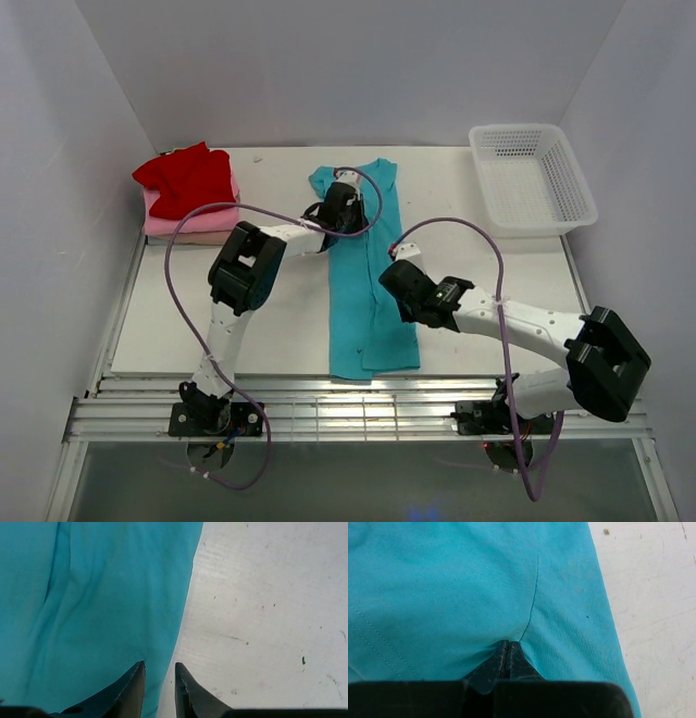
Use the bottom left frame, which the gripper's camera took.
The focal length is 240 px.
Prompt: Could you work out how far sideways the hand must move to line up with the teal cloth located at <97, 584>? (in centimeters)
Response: The sideways correction needed to align the end effector with the teal cloth located at <97, 584> is 5.0 centimeters left.

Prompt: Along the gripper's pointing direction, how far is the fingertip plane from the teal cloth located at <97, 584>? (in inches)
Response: The gripper's remaining advance to be level with the teal cloth located at <97, 584> is 2.7 inches.

